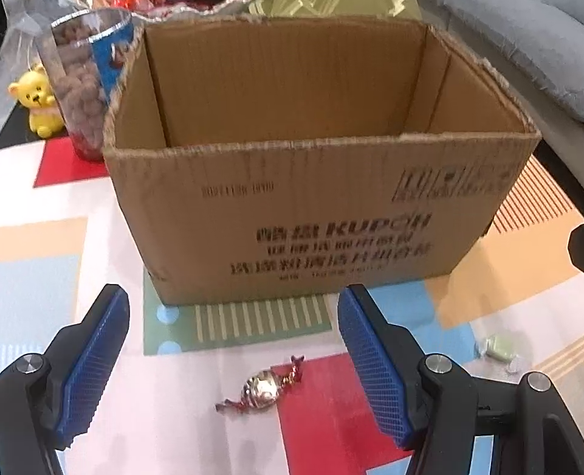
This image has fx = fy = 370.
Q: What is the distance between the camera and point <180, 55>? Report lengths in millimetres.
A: 247 millimetres
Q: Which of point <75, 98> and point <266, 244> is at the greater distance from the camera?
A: point <75, 98>
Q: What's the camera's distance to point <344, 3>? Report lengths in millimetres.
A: 324 millimetres
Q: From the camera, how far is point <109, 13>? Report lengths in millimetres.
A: 295 millimetres
